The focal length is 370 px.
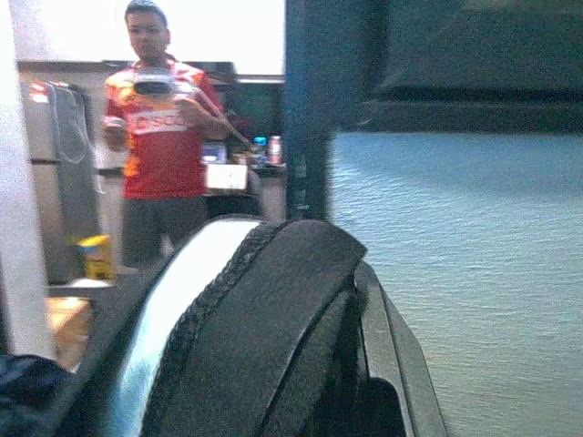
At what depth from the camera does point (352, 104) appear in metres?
0.265

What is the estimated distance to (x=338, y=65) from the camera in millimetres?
263

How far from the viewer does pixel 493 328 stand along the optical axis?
11.58 inches

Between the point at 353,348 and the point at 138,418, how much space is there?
0.040 meters

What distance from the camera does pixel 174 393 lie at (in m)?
0.062

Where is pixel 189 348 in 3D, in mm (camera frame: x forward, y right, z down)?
(65, -19, 24)

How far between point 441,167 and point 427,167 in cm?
1.0

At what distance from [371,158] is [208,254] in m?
0.206

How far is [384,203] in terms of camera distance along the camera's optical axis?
26.8 centimetres

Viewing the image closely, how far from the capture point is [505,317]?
11.52 inches

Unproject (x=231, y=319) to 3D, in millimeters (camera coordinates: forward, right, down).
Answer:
(67, -11, 19)

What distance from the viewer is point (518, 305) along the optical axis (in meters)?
0.291

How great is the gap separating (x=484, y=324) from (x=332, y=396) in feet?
0.896

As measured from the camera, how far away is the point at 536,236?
0.280 metres

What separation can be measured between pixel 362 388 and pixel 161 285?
0.143 ft

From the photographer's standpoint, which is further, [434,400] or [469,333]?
[469,333]

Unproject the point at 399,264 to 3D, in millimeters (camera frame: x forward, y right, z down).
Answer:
(278, 80, 39)

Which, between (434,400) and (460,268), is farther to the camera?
(460,268)

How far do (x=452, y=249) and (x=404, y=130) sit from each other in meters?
0.098

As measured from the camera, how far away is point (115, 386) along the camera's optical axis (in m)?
0.066

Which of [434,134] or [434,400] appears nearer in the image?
[434,400]
